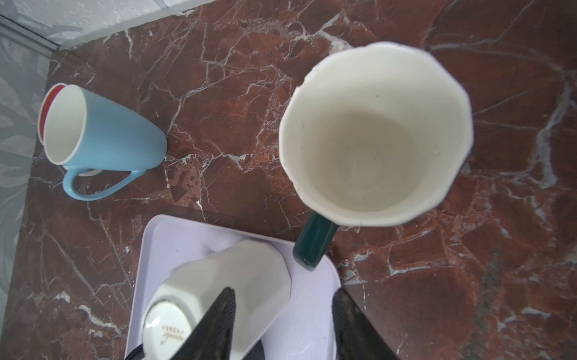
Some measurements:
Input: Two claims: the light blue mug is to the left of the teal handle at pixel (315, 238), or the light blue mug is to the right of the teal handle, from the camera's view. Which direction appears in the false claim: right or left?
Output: right
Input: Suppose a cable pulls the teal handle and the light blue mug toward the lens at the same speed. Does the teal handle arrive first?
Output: yes
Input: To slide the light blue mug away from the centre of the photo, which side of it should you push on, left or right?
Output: right
